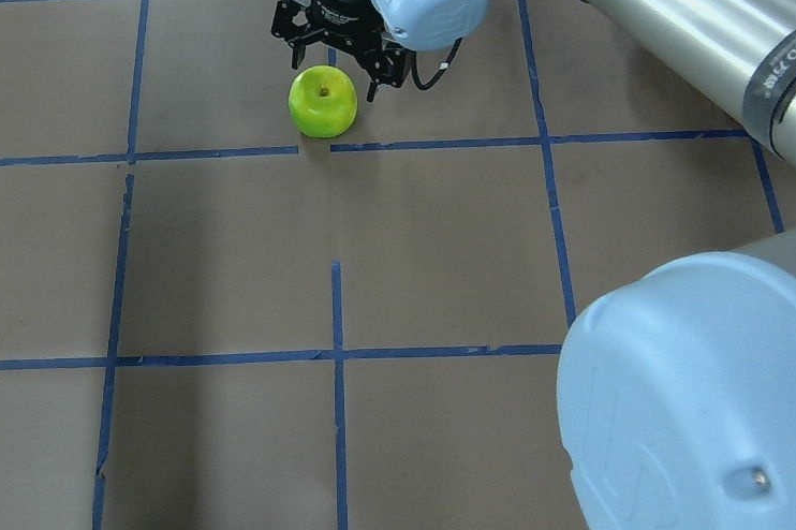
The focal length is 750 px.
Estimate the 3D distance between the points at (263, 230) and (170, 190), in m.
0.12
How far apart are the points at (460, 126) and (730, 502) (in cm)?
70.3
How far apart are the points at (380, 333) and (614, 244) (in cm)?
27.6
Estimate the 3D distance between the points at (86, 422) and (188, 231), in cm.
22.5
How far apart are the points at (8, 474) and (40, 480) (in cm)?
3.4
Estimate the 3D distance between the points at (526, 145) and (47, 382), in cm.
59.0
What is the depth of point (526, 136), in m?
0.88
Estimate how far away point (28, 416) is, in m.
0.77
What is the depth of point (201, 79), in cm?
93.8
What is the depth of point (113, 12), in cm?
98.5
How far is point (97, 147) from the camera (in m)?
0.90
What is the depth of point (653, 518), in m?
0.24
